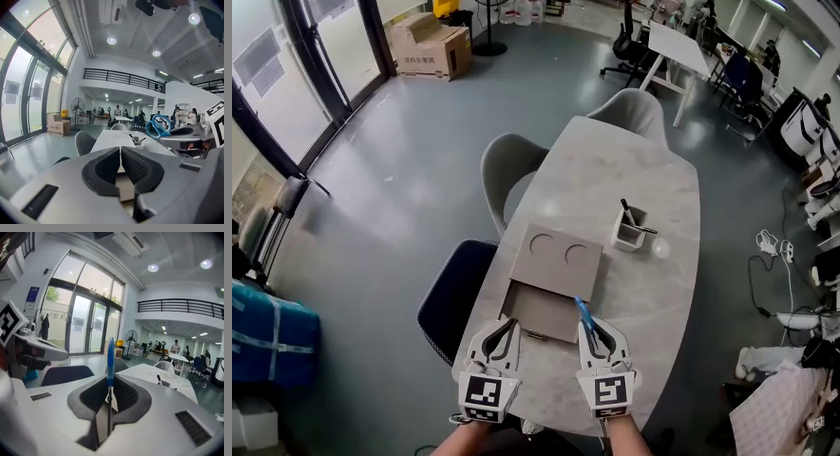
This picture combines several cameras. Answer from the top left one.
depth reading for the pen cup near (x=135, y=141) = 1.7 ft.
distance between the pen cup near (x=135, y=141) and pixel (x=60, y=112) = 11.3 ft.
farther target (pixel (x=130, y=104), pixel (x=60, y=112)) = Pixel (x=130, y=104).
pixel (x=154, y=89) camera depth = 13.5 ft.
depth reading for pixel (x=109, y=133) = 2.8 ft.
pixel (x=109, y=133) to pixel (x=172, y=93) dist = 15.8 ft.
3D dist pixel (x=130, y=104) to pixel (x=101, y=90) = 10.5 ft.
